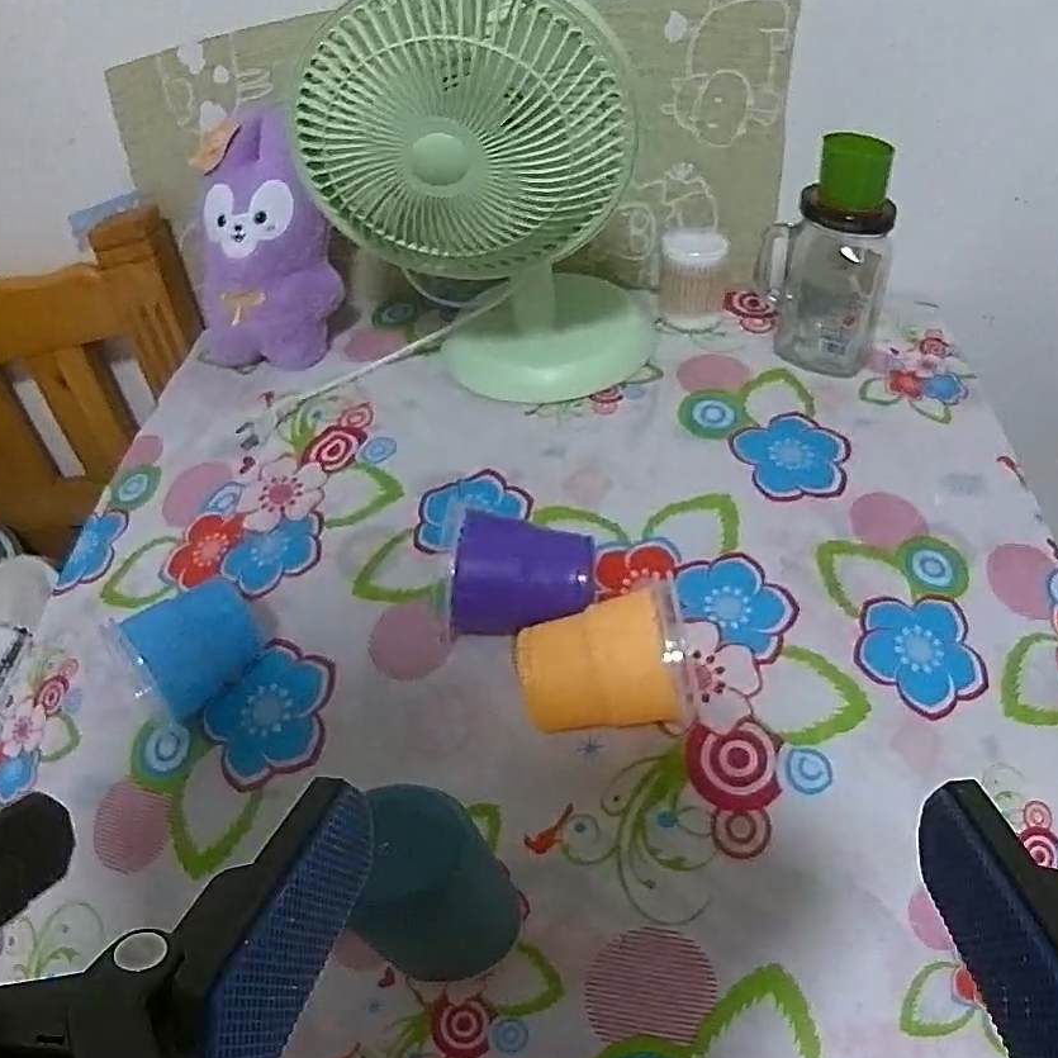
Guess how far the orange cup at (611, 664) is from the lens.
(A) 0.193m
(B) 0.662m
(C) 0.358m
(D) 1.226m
C
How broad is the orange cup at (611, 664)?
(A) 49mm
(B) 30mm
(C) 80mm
C
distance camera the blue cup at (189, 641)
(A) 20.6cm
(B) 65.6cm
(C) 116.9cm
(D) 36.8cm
D
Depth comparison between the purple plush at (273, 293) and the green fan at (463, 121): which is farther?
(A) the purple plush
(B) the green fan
A
